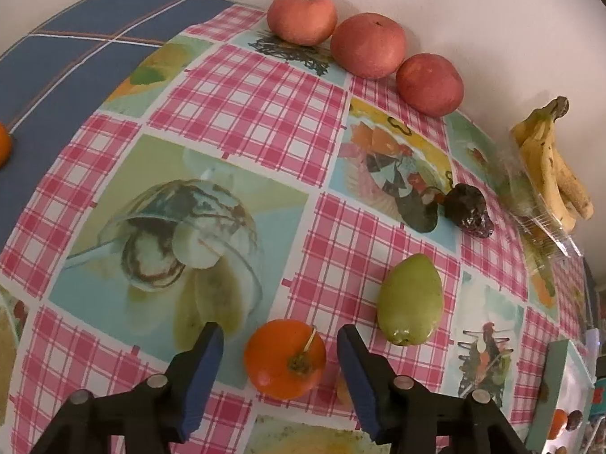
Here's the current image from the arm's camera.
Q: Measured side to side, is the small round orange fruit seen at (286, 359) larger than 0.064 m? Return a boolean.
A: false
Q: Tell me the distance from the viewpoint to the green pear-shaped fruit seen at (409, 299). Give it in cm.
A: The depth is 12.4 cm.
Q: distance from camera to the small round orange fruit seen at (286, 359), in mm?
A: It's 99 mm away.
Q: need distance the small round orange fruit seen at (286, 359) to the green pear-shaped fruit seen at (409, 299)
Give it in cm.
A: About 6.9 cm apart.
